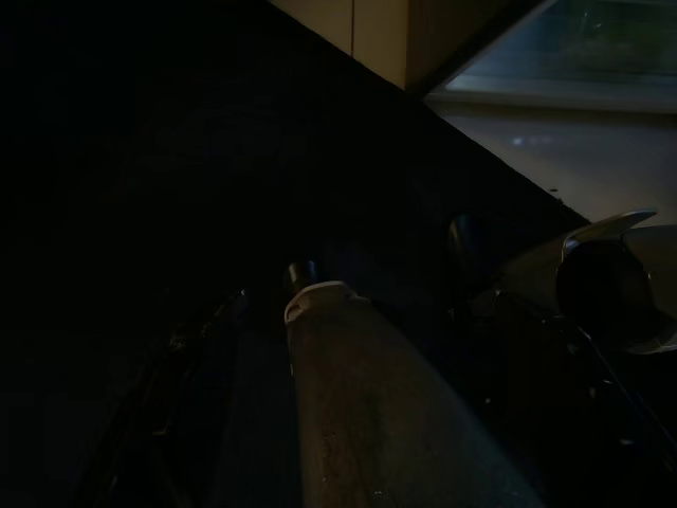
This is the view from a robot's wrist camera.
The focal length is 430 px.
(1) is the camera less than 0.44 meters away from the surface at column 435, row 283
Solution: no
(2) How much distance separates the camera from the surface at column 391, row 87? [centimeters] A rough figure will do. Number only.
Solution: 66
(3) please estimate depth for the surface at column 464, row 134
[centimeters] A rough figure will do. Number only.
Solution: 68
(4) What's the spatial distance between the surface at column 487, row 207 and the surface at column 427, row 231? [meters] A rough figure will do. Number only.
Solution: 0.10
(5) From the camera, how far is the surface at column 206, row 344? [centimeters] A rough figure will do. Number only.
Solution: 9
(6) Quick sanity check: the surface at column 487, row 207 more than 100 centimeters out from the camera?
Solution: no
